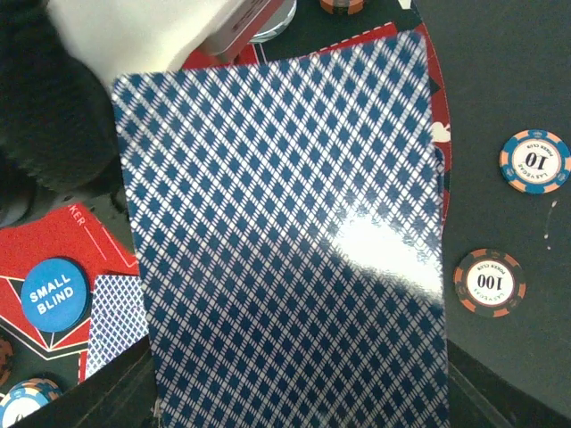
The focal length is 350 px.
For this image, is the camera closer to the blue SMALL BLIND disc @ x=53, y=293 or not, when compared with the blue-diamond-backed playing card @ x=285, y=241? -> Nope
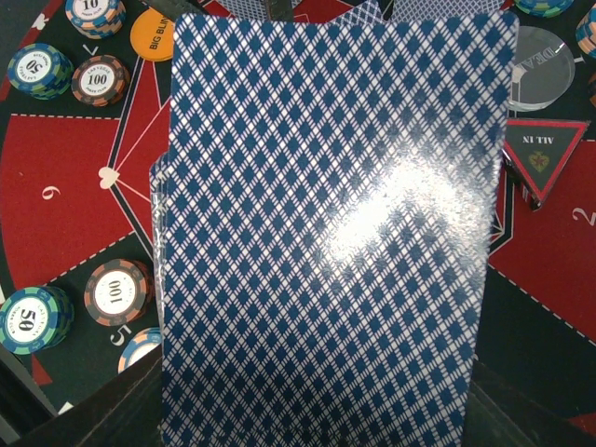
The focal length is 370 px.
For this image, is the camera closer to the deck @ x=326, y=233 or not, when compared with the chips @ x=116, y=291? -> Yep
